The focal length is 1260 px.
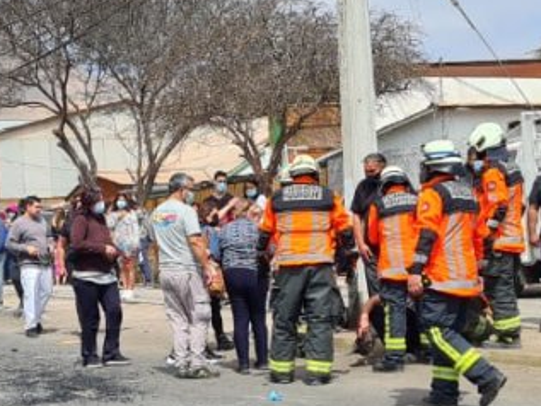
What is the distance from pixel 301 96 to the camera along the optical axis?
34.6 metres

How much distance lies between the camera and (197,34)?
1397 inches

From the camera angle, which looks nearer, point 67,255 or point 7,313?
point 67,255

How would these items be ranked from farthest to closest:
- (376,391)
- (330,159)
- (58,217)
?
(330,159) > (58,217) > (376,391)

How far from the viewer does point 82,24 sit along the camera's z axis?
34.9 meters

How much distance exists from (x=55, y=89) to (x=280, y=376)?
94.4ft

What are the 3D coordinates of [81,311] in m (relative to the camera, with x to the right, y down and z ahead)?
(-1.88, 1.07, 12.40)

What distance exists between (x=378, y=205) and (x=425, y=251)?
180cm

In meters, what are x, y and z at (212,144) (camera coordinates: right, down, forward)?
(-2.71, -2.72, 58.76)

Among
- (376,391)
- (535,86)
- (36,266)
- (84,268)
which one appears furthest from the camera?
(535,86)

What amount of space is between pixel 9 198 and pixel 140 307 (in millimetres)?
34769

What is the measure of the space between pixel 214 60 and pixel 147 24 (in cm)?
251

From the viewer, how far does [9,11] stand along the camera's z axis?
34.4 meters

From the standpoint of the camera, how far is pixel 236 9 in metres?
35.9

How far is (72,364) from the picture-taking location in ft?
42.4

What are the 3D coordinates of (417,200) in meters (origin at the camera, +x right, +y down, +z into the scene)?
(1.17, -0.02, 10.24)

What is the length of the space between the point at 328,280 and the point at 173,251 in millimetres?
1654

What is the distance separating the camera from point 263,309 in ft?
39.5

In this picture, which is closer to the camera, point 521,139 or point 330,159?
point 521,139

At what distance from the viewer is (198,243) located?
11706 mm

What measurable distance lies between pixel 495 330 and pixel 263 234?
253cm

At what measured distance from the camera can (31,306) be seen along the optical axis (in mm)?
16556

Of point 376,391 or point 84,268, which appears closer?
point 376,391
